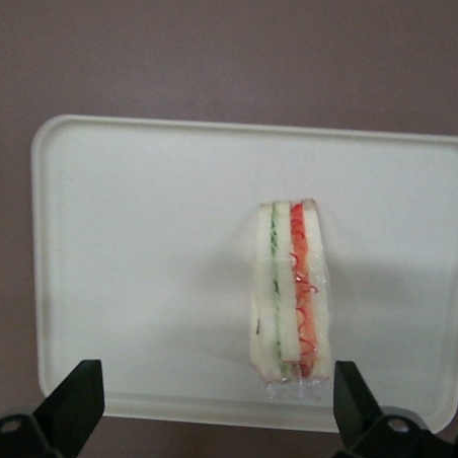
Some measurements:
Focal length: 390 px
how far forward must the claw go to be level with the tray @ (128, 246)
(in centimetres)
Approximately 18.4 centimetres.

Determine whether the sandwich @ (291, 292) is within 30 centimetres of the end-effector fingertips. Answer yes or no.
yes

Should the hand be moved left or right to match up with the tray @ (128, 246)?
Left, judging by the image.

